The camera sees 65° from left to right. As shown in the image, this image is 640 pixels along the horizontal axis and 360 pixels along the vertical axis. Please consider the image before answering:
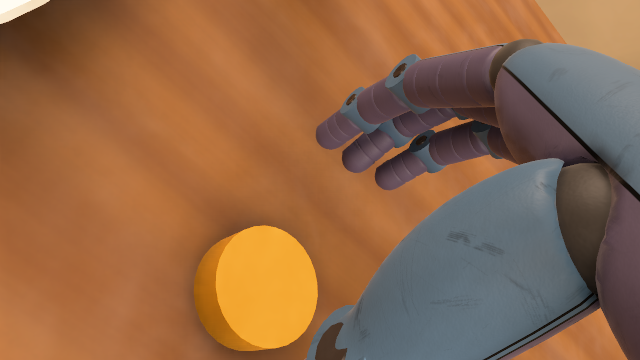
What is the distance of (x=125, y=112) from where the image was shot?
0.201 meters

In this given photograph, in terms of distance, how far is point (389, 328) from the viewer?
94 millimetres

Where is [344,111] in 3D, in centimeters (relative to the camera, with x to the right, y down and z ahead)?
(1.0, -2.8, 20.6)

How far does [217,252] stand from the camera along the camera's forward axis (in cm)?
19.4

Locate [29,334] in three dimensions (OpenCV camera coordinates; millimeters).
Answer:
(-91, 49, 158)

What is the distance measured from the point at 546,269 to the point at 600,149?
0.073ft

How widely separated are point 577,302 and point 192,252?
15.2cm

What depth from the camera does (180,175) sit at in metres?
0.208

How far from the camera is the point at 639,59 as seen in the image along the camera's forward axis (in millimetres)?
1796

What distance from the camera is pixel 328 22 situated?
0.996 ft

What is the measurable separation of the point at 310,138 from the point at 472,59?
13.2 centimetres

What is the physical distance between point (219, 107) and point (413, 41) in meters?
0.183

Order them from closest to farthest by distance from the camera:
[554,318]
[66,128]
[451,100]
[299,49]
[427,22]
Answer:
[554,318] → [451,100] → [66,128] → [299,49] → [427,22]

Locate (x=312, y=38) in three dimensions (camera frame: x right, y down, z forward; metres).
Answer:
(-0.004, -0.082, 0.289)

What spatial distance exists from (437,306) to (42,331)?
0.133m

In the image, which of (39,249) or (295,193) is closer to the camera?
(39,249)

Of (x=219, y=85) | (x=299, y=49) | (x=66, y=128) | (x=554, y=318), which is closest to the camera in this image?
(x=554, y=318)

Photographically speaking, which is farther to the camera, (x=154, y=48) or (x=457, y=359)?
(x=154, y=48)

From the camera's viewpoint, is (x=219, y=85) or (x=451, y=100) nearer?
(x=451, y=100)

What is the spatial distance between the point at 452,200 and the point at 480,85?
0.055 metres

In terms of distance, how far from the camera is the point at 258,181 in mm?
233

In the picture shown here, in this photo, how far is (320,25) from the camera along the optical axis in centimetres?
29.8

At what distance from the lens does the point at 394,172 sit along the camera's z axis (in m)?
0.226
